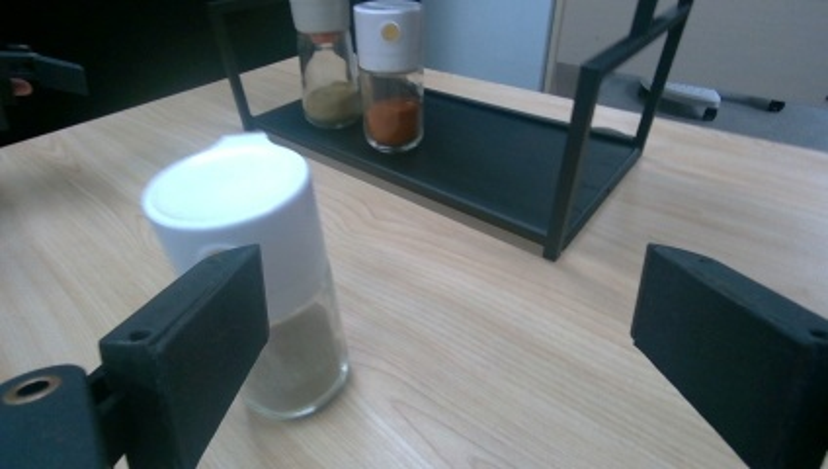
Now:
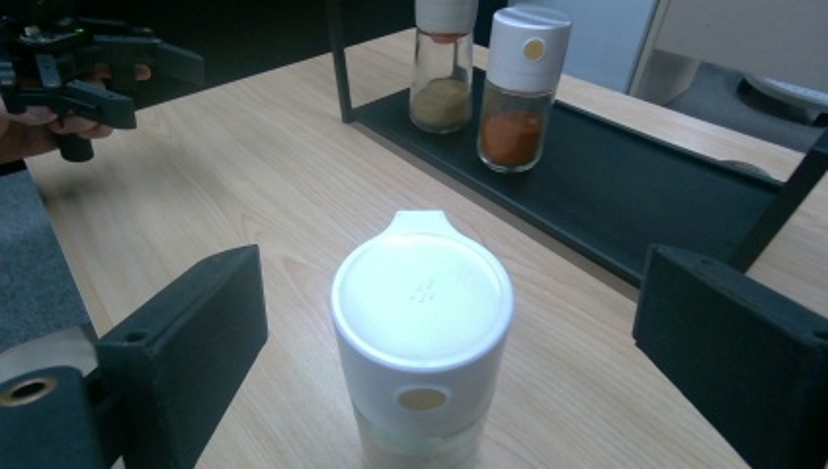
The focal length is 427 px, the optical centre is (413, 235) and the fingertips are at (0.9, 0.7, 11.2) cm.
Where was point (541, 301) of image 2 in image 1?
[420, 251]
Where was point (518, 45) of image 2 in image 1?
[376, 30]
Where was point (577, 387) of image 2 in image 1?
[448, 314]
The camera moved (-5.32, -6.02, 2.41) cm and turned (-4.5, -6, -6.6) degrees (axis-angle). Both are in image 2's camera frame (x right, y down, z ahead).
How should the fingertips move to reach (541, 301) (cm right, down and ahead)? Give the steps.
Match in image 1: (420, 251)
Lens distortion: small
Without the rotation = (420, 251) rotated by (4.5, 6, 6.6) degrees = (465, 221)
Parallax in y = 221 - 301 = -80 px
Pixels from centre = 221 - 235 = -14 px
Depth = (focal length × move down - pixels from centre × move ahead) / parallax = (427 × (-6.02) - (-14) × 2.41) / (-80) = (-2570.54 - (-33.74)) / (-80) = -2536.8 / (-80) = 31.7 cm
Right of the camera = (x - centre x) × depth / focal length = (541 - 413) × 31.7 / 427 = 9.5 cm
Down from the camera = (y - centre y) × depth / focal length = (301 - 235) × 31.7 / 427 = 4.9 cm
Offset = (right, down, depth) - fingertips = (9.5, 4.9, 31.7) - (0.9, 0.7, 11.2) = (8.6, 4.2, 20.5) cm
Between the fingers? no
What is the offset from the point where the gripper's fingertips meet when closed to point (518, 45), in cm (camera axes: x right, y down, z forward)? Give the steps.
Match in image 1: (376, 30)
Lens distortion: small
Without the rotation = (376, 30) rotated by (4.5, 6, 6.6) degrees = (447, -13)
Parallax in x = 447 - 518 = -71 px
Pixels from centre = 447 - 413 = 34 px
Depth = (focal length × move right - pixels from centre × move ahead) / parallax = (427 × (-5.32) - 34 × 2.41) / (-71) = (-2271.64 - 81.94) / (-71) = -2353.58 / (-71) = 33.1 cm
Right of the camera = (x - centre x) × depth / focal length = (518 - 413) × 33.1 / 427 = 8.1 cm
Down from the camera = (y - centre y) × depth / focal length = (45 - 235) × 33.1 / 427 = -14.7 cm
Offset = (right, down, depth) - fingertips = (8.1, -14.7, 33.1) - (0.9, 0.7, 11.2) = (7.2, -15.4, 21.9) cm
Between the fingers? no
